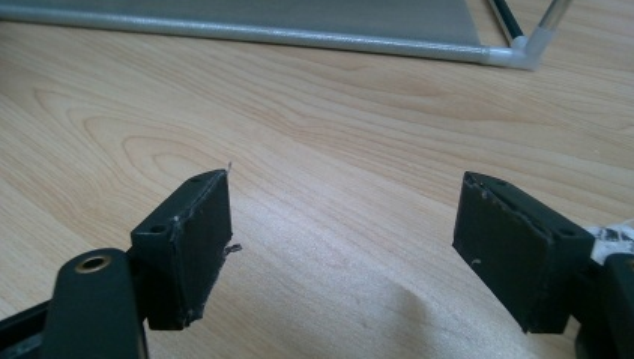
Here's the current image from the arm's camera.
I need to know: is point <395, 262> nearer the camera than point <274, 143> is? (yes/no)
yes
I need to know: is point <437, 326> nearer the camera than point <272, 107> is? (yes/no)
yes
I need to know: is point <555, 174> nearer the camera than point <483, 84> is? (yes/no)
yes
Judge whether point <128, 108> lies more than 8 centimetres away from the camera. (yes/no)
yes
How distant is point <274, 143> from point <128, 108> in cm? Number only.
8.6
